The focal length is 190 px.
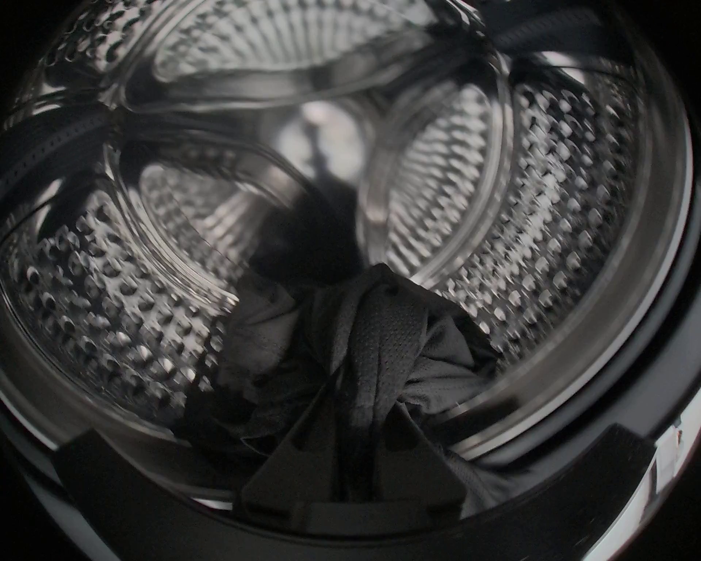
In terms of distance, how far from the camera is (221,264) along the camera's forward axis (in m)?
0.227

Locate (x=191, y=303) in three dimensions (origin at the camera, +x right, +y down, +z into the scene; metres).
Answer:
(-0.210, 0.030, 0.206)

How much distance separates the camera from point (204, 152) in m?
0.133

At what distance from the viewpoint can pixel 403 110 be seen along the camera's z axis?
0.133 meters

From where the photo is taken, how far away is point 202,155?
134 millimetres

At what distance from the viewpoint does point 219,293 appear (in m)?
0.239

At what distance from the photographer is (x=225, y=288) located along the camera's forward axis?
24.2 cm

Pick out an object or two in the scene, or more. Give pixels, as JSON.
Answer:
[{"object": "bunched black garment", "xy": [380, 328]}]

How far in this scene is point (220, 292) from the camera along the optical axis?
0.786ft

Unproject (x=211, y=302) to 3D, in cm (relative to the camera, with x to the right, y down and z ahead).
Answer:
(-19.4, 3.1, 23.0)

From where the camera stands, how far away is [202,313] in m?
0.213
